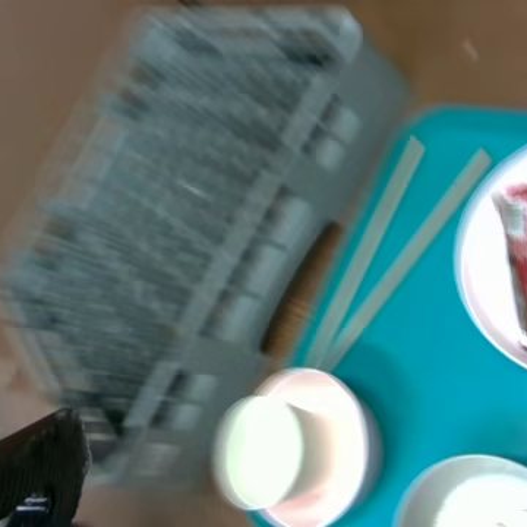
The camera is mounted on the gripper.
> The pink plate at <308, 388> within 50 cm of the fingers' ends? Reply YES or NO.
YES
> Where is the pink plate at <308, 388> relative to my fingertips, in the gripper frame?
left by 0.5 cm, down by 18.6 cm and forward by 24.0 cm
